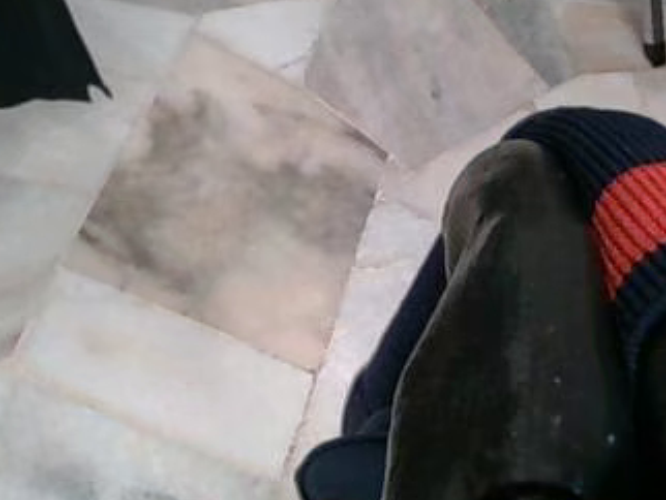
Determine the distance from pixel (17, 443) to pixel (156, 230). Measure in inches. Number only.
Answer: 10.2
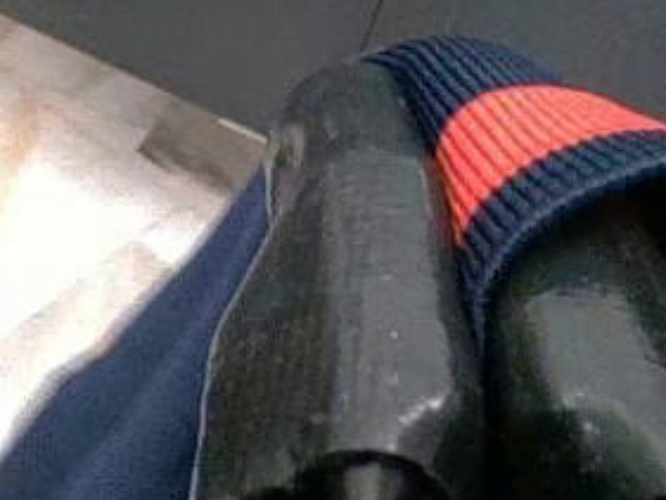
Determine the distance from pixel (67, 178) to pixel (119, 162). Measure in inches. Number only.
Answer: 2.5
